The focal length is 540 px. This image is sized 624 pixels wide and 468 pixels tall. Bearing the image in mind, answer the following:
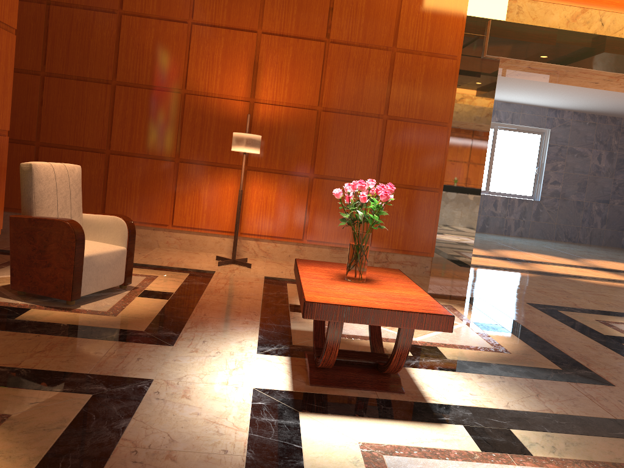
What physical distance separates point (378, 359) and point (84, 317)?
1.95 metres

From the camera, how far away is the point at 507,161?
47.4 feet

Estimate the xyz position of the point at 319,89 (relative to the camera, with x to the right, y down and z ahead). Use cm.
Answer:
(9, -146, 640)

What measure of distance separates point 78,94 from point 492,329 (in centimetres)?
511

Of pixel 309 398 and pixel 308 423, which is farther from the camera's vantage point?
pixel 309 398

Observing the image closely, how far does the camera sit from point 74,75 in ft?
20.4

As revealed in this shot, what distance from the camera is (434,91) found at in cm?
649

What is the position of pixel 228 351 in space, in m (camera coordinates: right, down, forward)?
(-0.51, 0.84, 3.26)

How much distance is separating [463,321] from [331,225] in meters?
2.32

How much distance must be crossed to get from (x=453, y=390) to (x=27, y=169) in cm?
326

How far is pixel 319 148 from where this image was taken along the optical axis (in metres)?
6.46

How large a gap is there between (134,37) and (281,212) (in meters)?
2.63

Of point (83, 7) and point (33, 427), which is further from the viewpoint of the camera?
point (83, 7)

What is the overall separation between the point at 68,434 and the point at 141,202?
4487 mm

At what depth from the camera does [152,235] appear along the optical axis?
6.47 meters

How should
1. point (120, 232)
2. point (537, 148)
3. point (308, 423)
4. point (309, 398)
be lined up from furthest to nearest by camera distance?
1. point (537, 148)
2. point (120, 232)
3. point (309, 398)
4. point (308, 423)

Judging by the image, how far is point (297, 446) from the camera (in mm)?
2238

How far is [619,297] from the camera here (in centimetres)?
682

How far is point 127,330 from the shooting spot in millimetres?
3418

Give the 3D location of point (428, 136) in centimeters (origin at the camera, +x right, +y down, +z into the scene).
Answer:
(141, -92, 654)

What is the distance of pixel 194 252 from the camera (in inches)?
253

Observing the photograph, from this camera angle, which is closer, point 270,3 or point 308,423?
point 308,423

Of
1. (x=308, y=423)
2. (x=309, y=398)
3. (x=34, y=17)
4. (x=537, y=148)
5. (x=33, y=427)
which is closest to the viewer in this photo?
(x=33, y=427)
